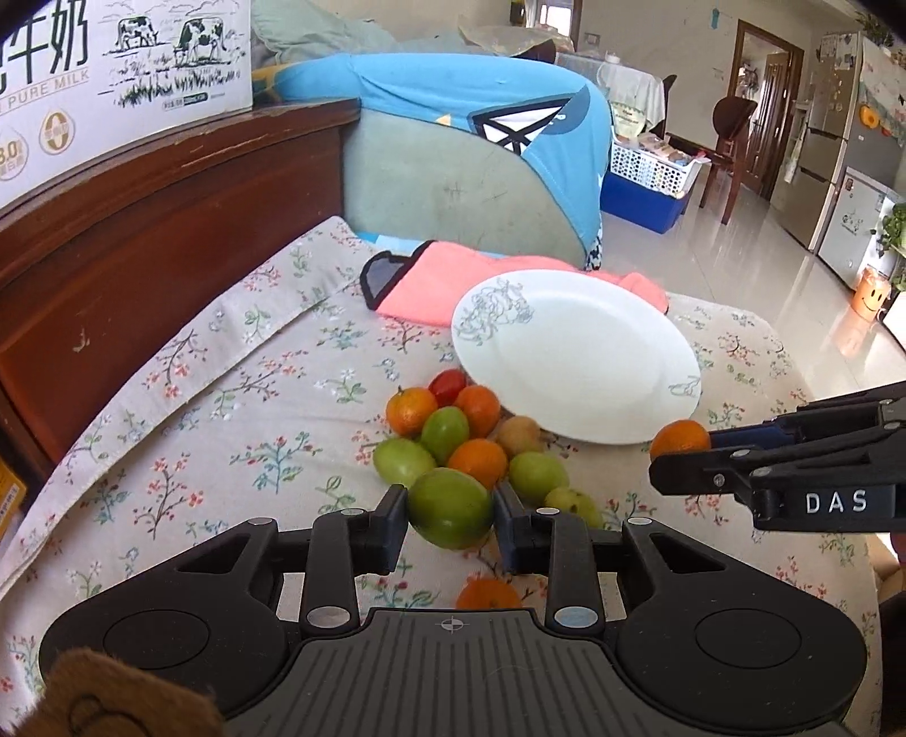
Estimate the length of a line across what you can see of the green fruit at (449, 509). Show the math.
True size ~ 2.8 cm
Endpoints: (449, 469), (449, 549)
Size in the image = 549 - 469 = 80 px
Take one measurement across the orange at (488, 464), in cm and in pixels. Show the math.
True size ~ 2.9 cm
Endpoints: (458, 447), (506, 474)
Size in the image = sqrt((506 - 458)**2 + (474 - 447)**2) = 55 px
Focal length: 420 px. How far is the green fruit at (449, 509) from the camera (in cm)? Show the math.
Distance = focal length * true size / size in the image = 420 * 2.8 / 80 = 14.7 cm
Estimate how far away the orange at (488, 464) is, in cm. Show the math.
Distance = focal length * true size / size in the image = 420 * 2.9 / 55 = 22.1 cm
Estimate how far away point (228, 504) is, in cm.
21.1
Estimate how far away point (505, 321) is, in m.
0.342
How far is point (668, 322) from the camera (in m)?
0.347
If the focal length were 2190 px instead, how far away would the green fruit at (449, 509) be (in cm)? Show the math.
Distance = focal length * true size / size in the image = 2190 * 2.8 / 80 = 76.7 cm
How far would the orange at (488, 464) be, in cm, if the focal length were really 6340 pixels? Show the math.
Distance = focal length * true size / size in the image = 6340 * 2.9 / 55 = 334.3 cm
